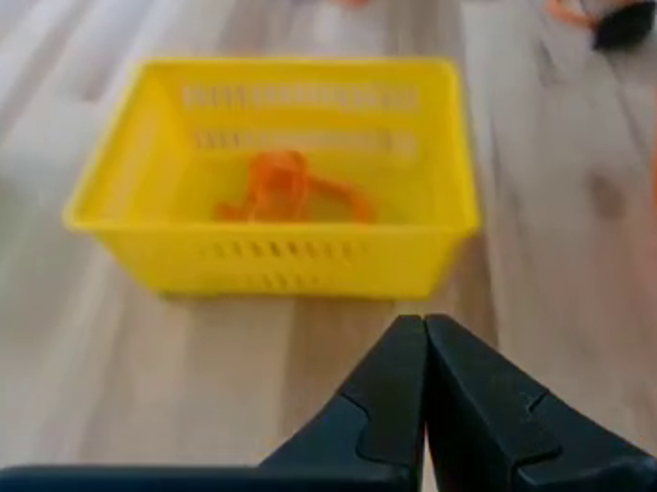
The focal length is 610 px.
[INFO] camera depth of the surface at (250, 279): 256 millimeters
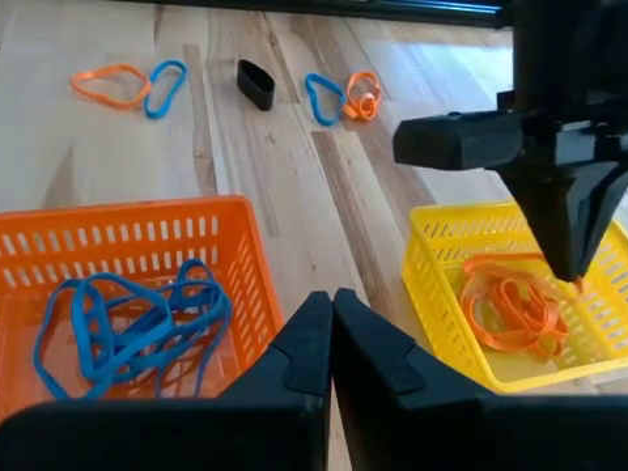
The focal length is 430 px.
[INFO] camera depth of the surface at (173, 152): 325 millimeters
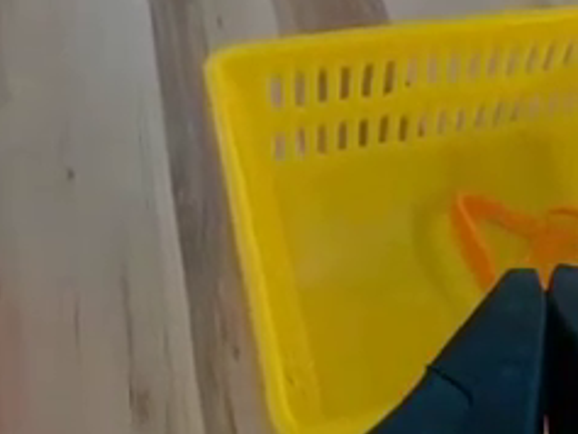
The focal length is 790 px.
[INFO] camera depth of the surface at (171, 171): 276 millimeters
